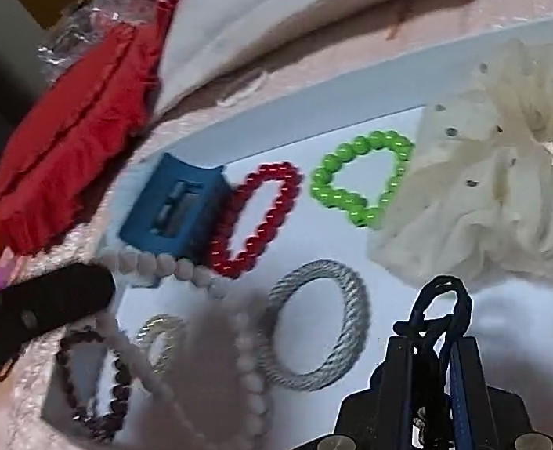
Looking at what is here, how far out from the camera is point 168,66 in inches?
16.18

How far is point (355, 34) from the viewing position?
348 millimetres

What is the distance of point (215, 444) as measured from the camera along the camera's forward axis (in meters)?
0.207

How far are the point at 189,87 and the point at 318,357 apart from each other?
0.929 ft

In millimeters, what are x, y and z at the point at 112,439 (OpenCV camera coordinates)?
(-104, 121, 254)

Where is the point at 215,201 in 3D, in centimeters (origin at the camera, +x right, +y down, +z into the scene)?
(-3.6, -1.3, 28.2)

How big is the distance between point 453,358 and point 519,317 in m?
0.064

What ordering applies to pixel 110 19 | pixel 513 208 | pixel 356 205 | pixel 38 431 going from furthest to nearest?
pixel 110 19 > pixel 38 431 > pixel 356 205 > pixel 513 208

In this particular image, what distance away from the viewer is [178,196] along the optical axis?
0.293 m

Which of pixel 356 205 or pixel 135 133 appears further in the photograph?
pixel 135 133

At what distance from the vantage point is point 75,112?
444 millimetres

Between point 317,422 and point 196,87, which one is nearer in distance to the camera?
point 317,422

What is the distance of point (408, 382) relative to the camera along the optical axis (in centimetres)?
9.4

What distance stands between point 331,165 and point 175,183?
0.100 meters

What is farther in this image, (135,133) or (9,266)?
(9,266)

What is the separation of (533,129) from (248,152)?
0.205m

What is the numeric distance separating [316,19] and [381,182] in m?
0.175

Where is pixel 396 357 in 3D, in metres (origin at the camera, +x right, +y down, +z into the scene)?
(0.026, 0.030, 0.104)

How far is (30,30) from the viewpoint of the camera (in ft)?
4.613

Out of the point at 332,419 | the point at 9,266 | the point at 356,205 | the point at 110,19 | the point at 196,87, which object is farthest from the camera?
the point at 110,19

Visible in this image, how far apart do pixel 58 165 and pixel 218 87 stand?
17.2cm

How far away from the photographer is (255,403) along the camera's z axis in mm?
203

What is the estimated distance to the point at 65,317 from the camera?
0.156 m
